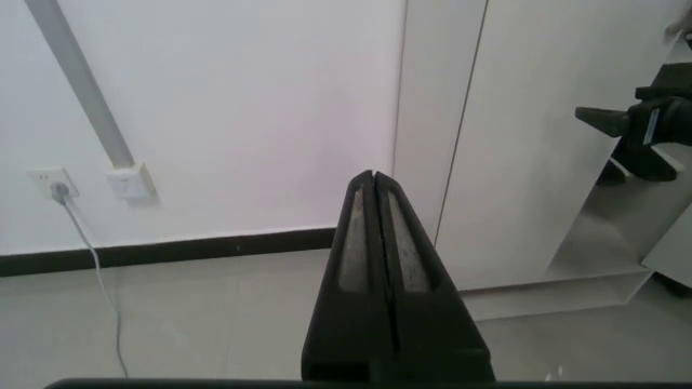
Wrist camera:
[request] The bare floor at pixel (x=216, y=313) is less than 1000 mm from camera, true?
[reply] yes
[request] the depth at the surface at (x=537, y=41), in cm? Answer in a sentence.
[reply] Seen from the camera, the surface at (x=537, y=41) lies at a depth of 33.3 cm.
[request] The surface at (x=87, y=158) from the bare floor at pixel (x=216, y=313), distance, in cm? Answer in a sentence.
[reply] In the real scene, the surface at (x=87, y=158) and the bare floor at pixel (x=216, y=313) are separated by 35.7 cm, point to point.
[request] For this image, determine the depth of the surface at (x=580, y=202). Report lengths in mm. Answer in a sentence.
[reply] The surface at (x=580, y=202) sits 487 mm from the camera.
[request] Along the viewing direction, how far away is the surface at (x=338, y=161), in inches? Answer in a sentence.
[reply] The surface at (x=338, y=161) has a depth from the camera of 25.8 in.
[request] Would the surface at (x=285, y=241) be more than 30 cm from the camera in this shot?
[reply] yes
